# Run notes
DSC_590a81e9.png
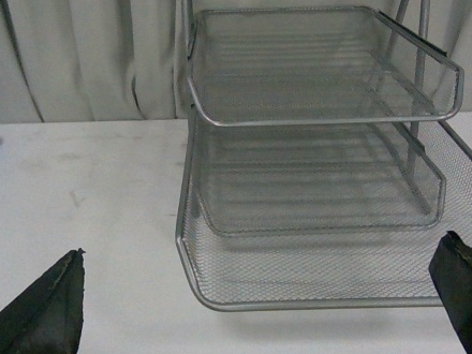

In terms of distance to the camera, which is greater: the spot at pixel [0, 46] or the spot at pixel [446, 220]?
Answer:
Given the spot at pixel [0, 46] and the spot at pixel [446, 220], the farther one from the lens is the spot at pixel [0, 46].
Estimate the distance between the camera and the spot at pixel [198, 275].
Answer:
Seen from the camera, the spot at pixel [198, 275] lies at a depth of 32.0 cm.
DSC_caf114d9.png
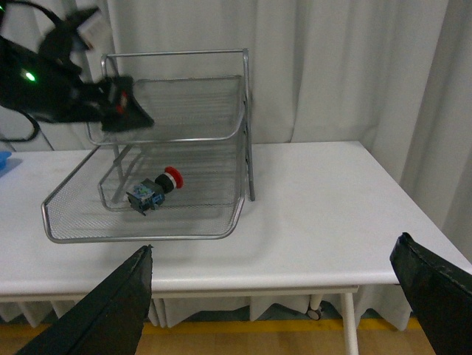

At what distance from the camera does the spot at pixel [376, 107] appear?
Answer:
The spot at pixel [376, 107] has a depth from the camera of 73.1 cm.
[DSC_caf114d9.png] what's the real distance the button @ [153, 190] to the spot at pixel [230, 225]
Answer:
distance from the button @ [153, 190] to the spot at pixel [230, 225] is roughly 12.4 cm
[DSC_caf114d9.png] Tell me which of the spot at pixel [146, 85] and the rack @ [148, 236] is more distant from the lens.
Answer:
Given the spot at pixel [146, 85] and the rack @ [148, 236], the farther one from the lens is the spot at pixel [146, 85].
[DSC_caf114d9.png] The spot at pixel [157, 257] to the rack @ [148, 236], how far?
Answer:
The actual distance between the spot at pixel [157, 257] and the rack @ [148, 236] is close to 9.8 cm.
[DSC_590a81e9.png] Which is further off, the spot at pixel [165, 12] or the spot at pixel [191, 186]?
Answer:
As for the spot at pixel [165, 12] and the spot at pixel [191, 186], the farther away is the spot at pixel [165, 12].
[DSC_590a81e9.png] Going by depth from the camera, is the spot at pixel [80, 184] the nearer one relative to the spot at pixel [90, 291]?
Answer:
No
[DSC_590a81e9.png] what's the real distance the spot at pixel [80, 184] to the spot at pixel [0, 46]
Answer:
Taking depth into account, the spot at pixel [80, 184] and the spot at pixel [0, 46] are 26.3 cm apart.
